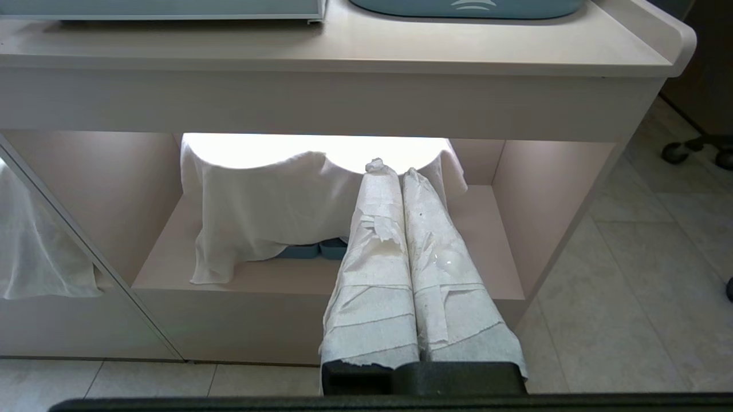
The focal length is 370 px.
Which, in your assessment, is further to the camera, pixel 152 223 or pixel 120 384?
pixel 120 384

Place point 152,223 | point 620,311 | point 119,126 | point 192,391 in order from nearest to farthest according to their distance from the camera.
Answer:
point 119,126 → point 152,223 → point 192,391 → point 620,311

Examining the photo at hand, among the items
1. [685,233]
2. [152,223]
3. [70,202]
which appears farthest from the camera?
[685,233]

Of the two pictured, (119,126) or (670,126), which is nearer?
(119,126)

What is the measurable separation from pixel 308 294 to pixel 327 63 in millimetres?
500

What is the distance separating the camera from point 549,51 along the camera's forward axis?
16.35 inches

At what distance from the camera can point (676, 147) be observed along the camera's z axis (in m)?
1.648

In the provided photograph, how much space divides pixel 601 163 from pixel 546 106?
5.64 inches

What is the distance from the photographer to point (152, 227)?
2.728 ft

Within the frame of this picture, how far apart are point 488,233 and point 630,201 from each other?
98.8 cm

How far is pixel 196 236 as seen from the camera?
860 mm

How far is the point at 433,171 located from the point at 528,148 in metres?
0.227

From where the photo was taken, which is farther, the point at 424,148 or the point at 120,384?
the point at 120,384

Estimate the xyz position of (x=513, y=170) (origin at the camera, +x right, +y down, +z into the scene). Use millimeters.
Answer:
(326, -82, 834)

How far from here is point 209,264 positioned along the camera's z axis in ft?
2.538

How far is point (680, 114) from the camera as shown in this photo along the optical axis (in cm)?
195.2

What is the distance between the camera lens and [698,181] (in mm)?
1573

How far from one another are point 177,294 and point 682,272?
5.212 feet

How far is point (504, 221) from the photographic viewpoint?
88.7 cm

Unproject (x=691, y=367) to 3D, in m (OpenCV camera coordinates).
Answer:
(0.950, 0.473, 1.086)

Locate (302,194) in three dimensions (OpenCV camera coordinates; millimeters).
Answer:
(-124, -22, 694)

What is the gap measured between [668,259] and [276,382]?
1396 mm

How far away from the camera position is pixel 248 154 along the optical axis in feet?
2.233
